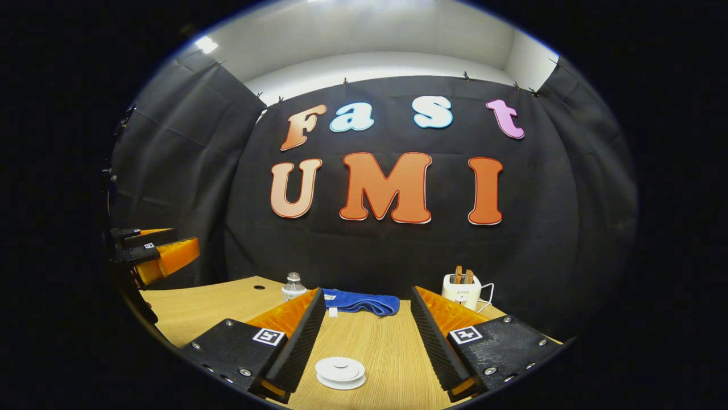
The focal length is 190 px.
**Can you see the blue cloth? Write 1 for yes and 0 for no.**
1

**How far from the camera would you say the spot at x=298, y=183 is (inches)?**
31.1 inches

